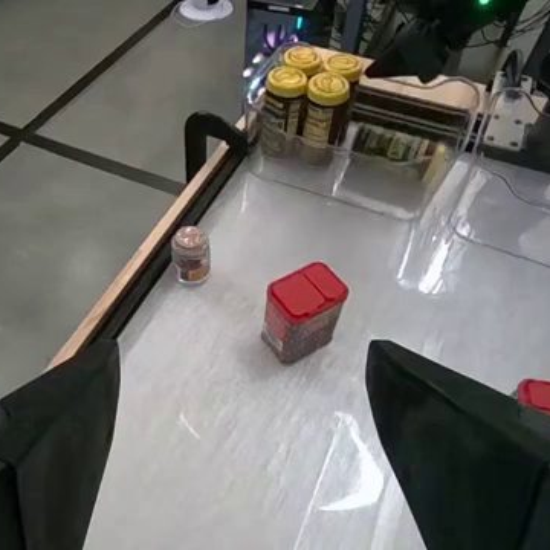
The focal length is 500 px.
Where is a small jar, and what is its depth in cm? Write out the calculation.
Location: (191, 245)
Edges: (190, 226), (190, 283)
Span in the image = 283 - 226 = 57 px
Real span ~ 6.4 cm
Depth = focal length * real span / span in the image = 500 * 6.4 / 57 = 56.1 cm
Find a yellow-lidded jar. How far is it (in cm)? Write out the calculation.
Location: (286, 81)
Edges: (272, 155), (289, 68)
Span in the image = sqrt((289 - 272)**2 + (155 - 68)**2) = 89 px
Real span ~ 11.0 cm
Depth = focal length * real span / span in the image = 500 * 11.0 / 89 = 61.8 cm
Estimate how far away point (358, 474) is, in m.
0.424
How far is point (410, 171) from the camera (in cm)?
62.5
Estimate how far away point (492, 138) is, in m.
0.661
